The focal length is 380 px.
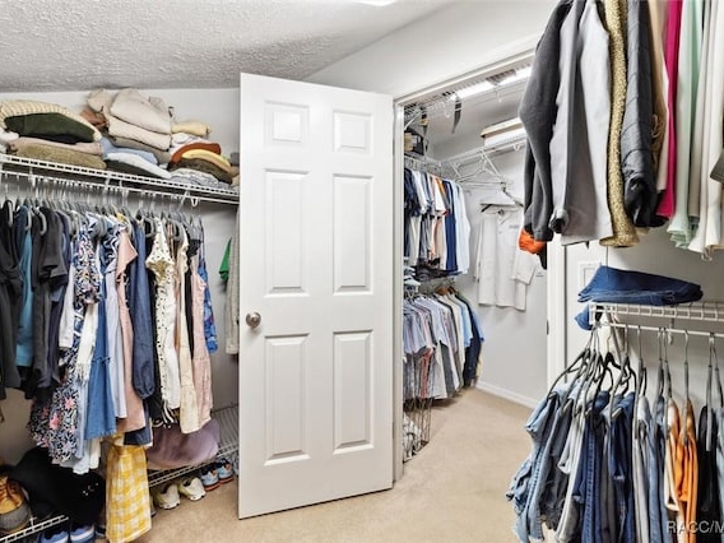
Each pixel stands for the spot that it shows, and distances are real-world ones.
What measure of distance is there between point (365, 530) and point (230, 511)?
2.11 ft

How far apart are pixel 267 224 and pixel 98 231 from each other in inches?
25.8

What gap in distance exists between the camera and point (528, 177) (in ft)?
3.01

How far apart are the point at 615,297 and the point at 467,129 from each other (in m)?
2.80

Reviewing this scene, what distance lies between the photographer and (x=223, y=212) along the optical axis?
2.23 metres

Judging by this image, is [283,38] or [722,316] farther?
[283,38]

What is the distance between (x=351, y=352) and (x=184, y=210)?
122cm

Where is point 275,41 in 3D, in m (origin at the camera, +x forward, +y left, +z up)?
(1.81, 0.41, 1.10)

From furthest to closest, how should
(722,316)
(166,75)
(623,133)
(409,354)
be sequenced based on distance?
(409,354) > (166,75) > (722,316) > (623,133)

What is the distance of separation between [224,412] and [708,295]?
229cm

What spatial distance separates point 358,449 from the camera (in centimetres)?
191

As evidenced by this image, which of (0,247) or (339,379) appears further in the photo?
(339,379)

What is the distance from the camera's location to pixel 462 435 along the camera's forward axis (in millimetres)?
2631

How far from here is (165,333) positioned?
153 centimetres

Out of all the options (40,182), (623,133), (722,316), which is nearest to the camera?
(623,133)

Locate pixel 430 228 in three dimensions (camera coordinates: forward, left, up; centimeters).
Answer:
(258, -46, 29)

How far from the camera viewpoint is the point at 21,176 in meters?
1.54

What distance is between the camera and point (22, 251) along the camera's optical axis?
50.4 inches

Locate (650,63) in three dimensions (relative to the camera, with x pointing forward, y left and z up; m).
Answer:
(0.73, -0.54, 0.39)

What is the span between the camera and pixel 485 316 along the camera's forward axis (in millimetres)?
3610

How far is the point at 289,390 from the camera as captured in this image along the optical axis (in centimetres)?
180

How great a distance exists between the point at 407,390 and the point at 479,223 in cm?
177

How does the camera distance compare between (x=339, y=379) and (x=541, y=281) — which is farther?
(x=541, y=281)
